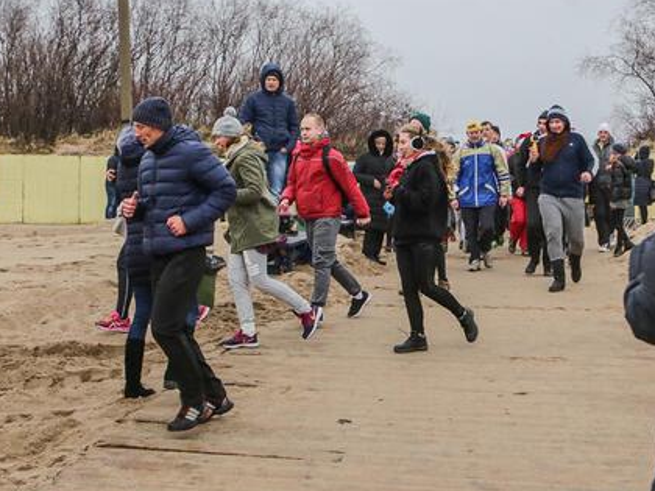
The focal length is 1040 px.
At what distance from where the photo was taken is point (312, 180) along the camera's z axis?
916cm

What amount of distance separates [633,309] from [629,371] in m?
5.09

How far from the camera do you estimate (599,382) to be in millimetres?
7178

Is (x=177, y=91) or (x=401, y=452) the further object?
(x=177, y=91)

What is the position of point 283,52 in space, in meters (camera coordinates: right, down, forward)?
(-1.68, -7.38, 39.94)

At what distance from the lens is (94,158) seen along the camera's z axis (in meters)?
27.3

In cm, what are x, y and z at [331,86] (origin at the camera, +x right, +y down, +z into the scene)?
(16, -609, 3993)

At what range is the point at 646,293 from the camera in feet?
8.74

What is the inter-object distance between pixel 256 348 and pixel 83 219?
19842 mm

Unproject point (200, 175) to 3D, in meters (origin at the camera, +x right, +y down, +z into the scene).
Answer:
(-0.70, -0.39, 5.80)

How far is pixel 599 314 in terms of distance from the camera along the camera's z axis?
34.1 feet

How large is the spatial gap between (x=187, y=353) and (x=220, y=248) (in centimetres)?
791

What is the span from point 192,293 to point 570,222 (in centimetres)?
679

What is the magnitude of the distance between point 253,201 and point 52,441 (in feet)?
9.16

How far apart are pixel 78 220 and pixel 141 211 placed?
21525mm

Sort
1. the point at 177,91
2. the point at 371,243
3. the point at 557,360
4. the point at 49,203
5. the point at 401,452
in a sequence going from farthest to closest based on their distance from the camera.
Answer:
the point at 177,91, the point at 49,203, the point at 371,243, the point at 557,360, the point at 401,452

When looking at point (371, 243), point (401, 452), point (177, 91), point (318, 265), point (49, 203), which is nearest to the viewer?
point (401, 452)

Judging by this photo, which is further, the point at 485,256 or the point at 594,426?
the point at 485,256

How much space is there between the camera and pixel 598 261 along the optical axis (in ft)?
53.1

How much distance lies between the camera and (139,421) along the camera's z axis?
5938 millimetres

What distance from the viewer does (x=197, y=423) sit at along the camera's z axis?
19.0 feet

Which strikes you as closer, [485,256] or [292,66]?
[485,256]

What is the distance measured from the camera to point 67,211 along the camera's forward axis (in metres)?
27.1
